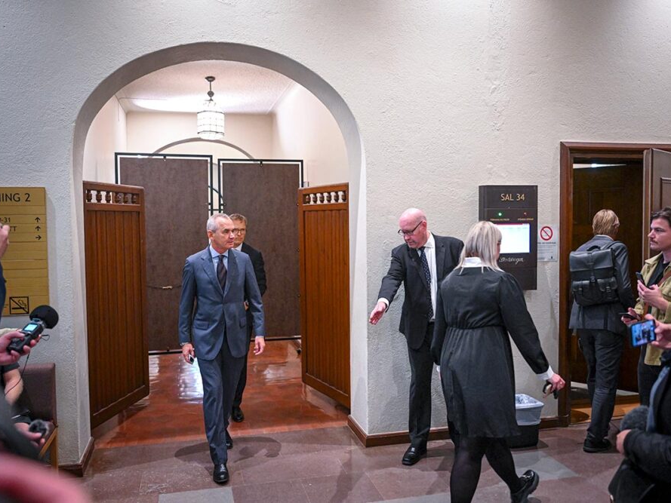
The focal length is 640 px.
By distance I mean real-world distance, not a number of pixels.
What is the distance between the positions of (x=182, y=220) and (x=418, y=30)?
4.38 m

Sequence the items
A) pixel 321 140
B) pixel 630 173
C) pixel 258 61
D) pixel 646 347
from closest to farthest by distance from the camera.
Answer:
pixel 646 347 < pixel 258 61 < pixel 630 173 < pixel 321 140

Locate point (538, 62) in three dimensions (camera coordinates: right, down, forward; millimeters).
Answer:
(1433, -1332, 4557)

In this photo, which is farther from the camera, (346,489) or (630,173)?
(630,173)

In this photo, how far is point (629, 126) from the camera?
188 inches

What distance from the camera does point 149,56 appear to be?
400 cm

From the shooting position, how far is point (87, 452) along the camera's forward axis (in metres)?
4.17

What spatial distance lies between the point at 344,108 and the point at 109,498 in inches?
110

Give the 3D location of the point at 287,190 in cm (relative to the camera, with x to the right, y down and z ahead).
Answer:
(-62, -80, 840)

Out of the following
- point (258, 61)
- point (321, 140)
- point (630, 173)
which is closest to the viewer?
point (258, 61)

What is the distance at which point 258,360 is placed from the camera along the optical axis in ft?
24.1

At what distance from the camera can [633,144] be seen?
4755 millimetres

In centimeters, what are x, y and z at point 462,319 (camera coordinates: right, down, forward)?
(59, 32, 299)

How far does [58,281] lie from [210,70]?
4504 mm

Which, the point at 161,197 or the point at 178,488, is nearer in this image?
the point at 178,488

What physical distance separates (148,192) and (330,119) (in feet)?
7.93

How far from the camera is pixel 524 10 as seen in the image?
452cm

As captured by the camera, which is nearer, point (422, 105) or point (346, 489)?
point (346, 489)

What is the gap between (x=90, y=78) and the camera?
3894 mm

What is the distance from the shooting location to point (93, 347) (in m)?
4.60

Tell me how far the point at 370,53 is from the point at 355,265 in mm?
1451

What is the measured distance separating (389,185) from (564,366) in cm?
187

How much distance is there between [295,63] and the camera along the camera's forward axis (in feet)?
13.8
